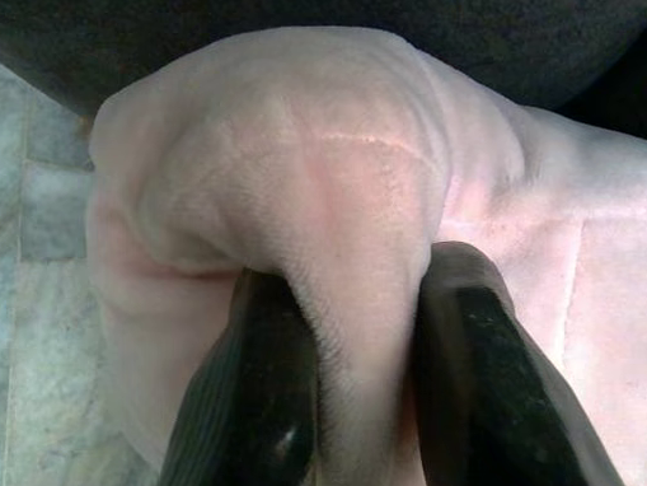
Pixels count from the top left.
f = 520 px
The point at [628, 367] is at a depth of 10.6 cm.
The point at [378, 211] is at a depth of 6.4 cm.
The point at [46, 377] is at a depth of 37.5 cm.
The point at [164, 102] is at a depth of 8.3 cm.
